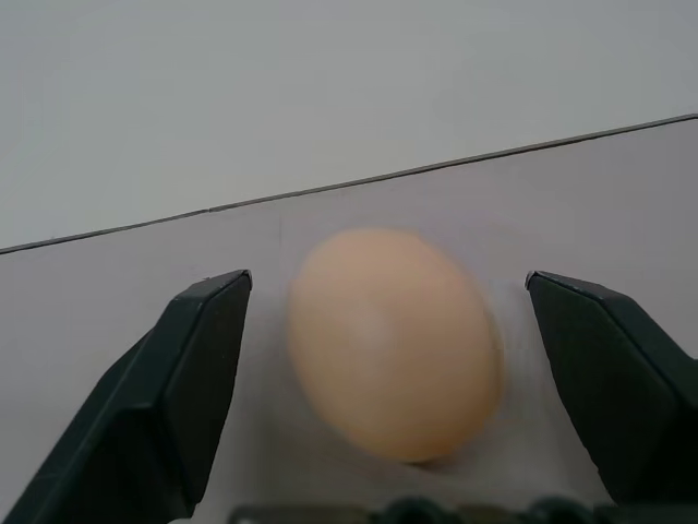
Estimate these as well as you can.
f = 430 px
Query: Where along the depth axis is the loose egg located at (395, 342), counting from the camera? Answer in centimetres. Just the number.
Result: 7.7
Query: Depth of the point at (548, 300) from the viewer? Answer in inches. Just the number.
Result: 3.6
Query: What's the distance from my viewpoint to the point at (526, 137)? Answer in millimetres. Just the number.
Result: 146
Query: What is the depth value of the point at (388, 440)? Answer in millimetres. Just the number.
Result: 76
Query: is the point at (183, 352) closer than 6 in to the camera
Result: yes
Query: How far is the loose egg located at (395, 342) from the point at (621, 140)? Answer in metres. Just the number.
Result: 0.119
